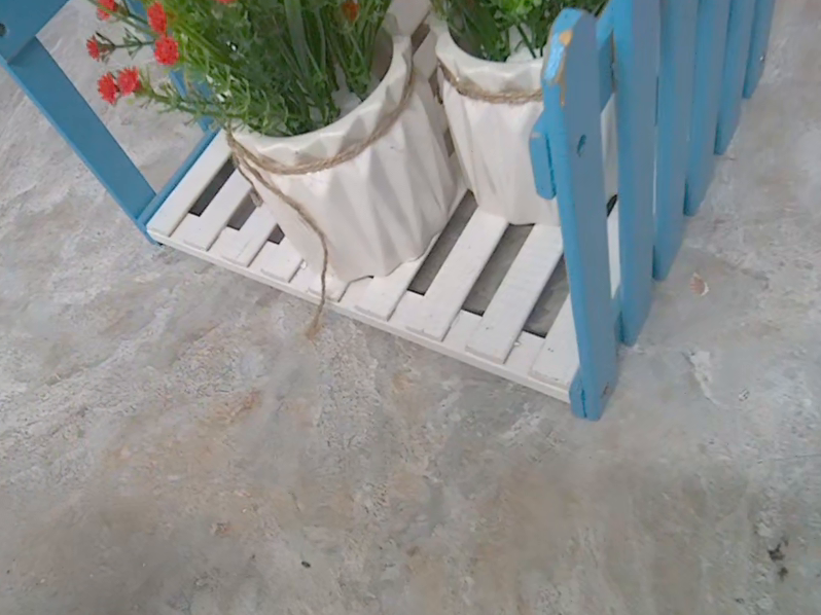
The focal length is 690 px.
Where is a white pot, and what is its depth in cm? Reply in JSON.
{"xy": [378, 202], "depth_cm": 30.6}
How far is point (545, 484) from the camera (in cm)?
28.9
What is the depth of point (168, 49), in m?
0.218
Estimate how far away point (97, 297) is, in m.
0.427
